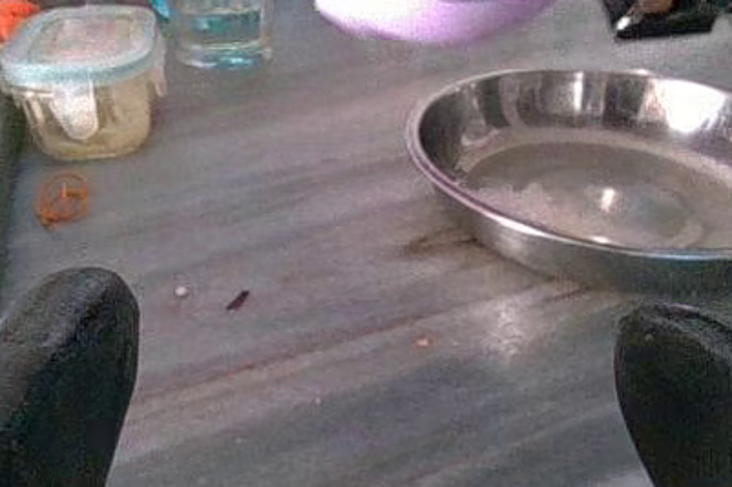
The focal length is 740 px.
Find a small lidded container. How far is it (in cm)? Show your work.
Pixel: (83, 75)
Edges: (2, 82), (163, 82)
Apparent size = 163 − 2 = 161 px
Physical size ≈ 6.6 cm
Depth = focal length × physical size / apparent size = 740 × 6.6 / 161 = 30.3 cm
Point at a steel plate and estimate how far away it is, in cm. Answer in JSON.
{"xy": [637, 176], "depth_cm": 29.4}
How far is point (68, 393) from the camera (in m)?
0.07
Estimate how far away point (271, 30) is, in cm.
43.8
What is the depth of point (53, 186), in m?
0.31
